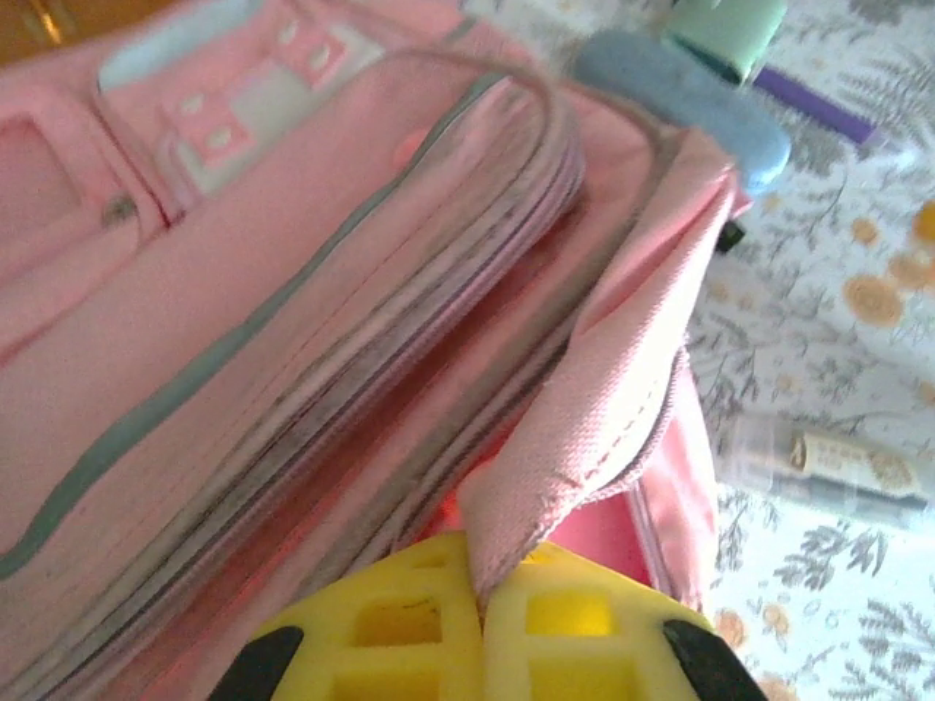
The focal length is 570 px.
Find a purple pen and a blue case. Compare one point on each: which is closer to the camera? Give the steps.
Purple pen: pixel (818, 111), depth: about 42.5 cm
Blue case: pixel (687, 111), depth: about 36.6 cm
Depths: 36.6 < 42.5
Answer: blue case
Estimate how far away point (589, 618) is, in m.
0.071
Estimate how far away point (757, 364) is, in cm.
34.1
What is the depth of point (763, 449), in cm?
31.2
